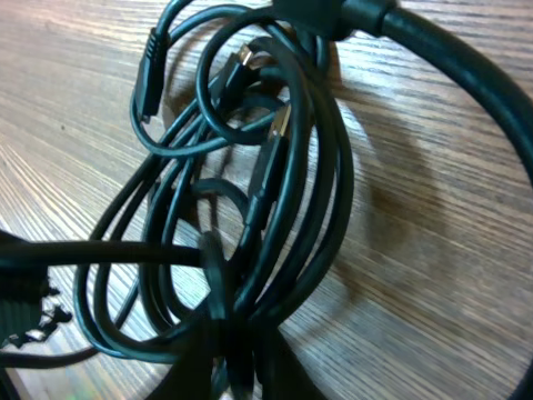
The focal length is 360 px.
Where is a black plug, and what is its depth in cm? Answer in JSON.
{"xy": [152, 62], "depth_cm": 17.5}
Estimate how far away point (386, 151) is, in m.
0.13
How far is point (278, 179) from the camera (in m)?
0.10
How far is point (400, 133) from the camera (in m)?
0.13
